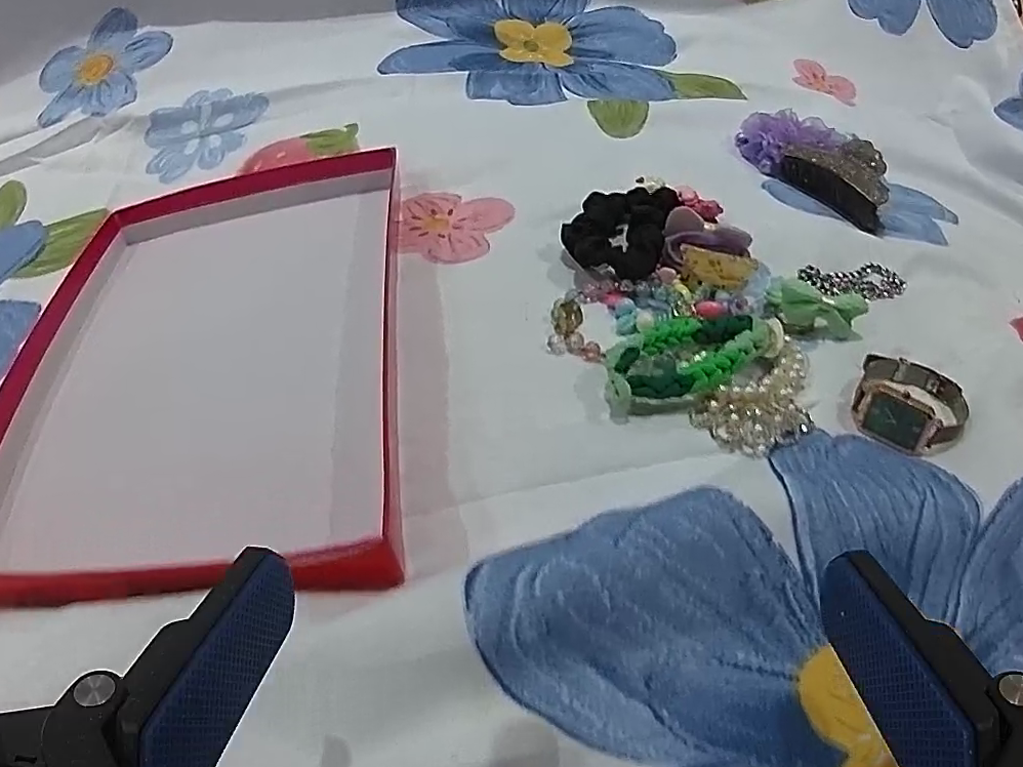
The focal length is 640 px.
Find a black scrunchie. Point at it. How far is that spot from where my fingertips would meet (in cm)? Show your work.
Where the fingertips would meet: pixel (555, 539), depth ≈ 13.1 cm
Black scrunchie: pixel (635, 210), depth ≈ 33.7 cm
Forward = object depth - fingertip depth = 33.7 - 13.1 = 20.6 cm
Right of the fingertips ≈ 4.3 cm
Down from the fingertips ≈ -12.4 cm
Total distance = sqrt(forward^2 + right^2 + down^2) = sqrt(20.6^2 + 4.3^2 + (-12.4)^2) = 24.4 cm
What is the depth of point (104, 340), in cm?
28.9
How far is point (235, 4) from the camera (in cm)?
46.7
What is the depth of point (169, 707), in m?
0.064
